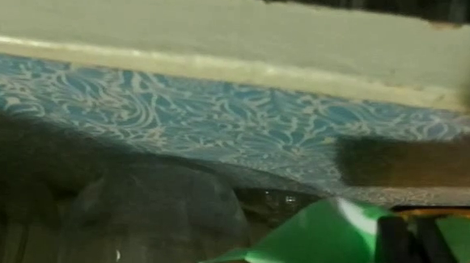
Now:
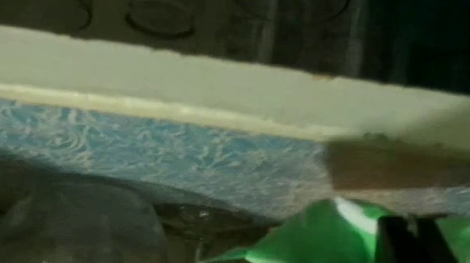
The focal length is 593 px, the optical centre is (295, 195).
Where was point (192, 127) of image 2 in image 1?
[278, 93]
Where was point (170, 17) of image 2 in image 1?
out of view
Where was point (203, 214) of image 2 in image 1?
[289, 200]
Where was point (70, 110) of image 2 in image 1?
[133, 74]
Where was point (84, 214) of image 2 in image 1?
[158, 200]
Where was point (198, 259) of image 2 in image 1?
hidden
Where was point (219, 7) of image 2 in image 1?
out of view
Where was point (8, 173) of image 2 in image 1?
[78, 154]
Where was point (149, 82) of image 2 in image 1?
[225, 36]
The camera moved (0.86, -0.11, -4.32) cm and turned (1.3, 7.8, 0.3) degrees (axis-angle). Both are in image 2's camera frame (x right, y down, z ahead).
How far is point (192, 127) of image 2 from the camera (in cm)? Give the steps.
Match in image 1: (278, 93)
Lens distortion: small
Without the rotation = (278, 93) rotated by (-1.3, -7.8, -0.3) degrees = (196, 106)
Shift in y = 106 - 127 = -21 px
Pixels from centre = 106 - 195 = -89 px
Depth = (focal length * move down - pixels from centre * move ahead) / shift = (593 * (-0.11) - (-89) * (-4.32)) / (-21) = (-65.23 - 384.48) / (-21) = -449.71 / (-21) = 21.4 cm
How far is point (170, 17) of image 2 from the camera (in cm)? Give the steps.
Match in image 1: out of view, so can't triangulate
Estimated depth: about 47.2 cm
